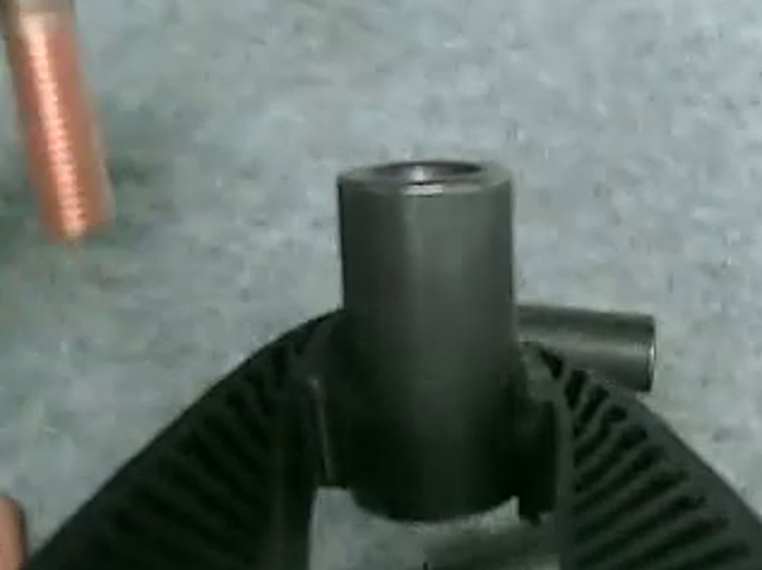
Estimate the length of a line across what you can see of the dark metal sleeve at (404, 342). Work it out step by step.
True size ≈ 1.9 cm
Edges: (336, 347), (516, 335)
Apparent size = √((516 − 336)² + (347 − 335)²) = 180 px
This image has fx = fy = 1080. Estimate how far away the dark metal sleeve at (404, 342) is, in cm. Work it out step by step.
Distance from the camera = focal length × true size / apparent size = 1080 × 1.9 / 180 = 11.4 cm
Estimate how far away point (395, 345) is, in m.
0.112
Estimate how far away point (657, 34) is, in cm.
35.8
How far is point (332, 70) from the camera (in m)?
0.343
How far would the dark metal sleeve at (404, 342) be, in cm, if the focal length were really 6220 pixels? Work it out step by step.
Distance from the camera = focal length × true size / apparent size = 6220 × 1.9 / 180 = 65.7 cm
